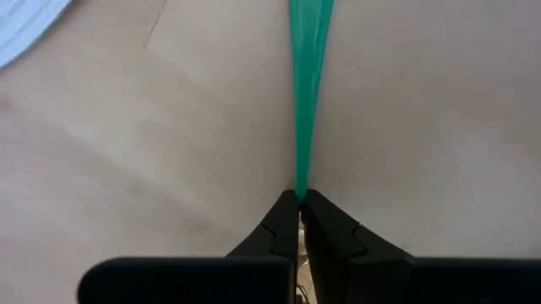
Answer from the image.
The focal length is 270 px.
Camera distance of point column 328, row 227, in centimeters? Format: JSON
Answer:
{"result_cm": 7.2}
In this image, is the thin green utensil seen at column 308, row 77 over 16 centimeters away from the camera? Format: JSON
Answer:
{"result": false}
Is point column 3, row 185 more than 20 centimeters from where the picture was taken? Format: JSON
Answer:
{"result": false}
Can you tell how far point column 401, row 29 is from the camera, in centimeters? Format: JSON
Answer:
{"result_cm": 9.2}
